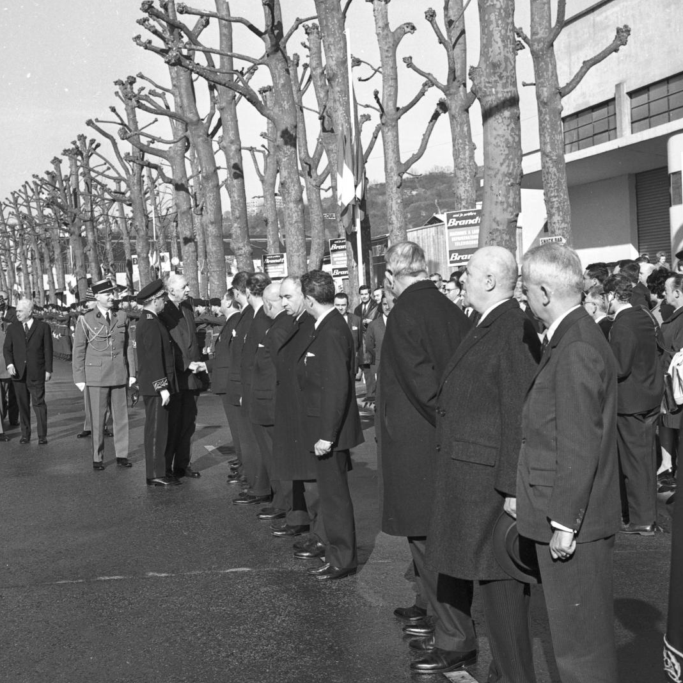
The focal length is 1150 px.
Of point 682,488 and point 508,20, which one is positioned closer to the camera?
point 682,488

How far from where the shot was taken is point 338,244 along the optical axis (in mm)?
25702

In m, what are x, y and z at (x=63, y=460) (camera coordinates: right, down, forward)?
(-3.37, 1.44, 14.06)

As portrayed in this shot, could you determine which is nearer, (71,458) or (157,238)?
(71,458)

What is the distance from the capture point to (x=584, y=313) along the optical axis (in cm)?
441

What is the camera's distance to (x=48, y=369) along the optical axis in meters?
17.6

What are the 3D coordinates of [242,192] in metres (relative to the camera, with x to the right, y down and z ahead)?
(-2.50, -3.75, 29.05)

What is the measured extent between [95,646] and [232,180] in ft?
77.3

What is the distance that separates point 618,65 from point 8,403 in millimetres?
21681

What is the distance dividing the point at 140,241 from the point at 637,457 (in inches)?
1429

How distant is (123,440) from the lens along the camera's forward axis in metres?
13.3

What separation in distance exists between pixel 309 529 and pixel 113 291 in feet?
21.6

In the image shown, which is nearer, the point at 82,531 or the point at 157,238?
the point at 82,531

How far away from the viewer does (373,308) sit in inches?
800

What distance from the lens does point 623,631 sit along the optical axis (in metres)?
6.13

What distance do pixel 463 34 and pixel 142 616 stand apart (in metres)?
19.4

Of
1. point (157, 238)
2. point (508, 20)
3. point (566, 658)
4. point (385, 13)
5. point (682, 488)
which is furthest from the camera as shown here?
point (157, 238)

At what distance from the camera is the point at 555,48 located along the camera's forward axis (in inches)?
1536

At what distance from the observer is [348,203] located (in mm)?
17232

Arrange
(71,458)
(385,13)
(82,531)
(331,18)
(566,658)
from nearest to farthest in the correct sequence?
(566,658) < (82,531) < (71,458) < (331,18) < (385,13)

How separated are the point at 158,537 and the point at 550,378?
540cm

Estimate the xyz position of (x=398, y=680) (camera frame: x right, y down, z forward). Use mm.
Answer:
(267, 1598, 5515)

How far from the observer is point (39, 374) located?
16.6 metres
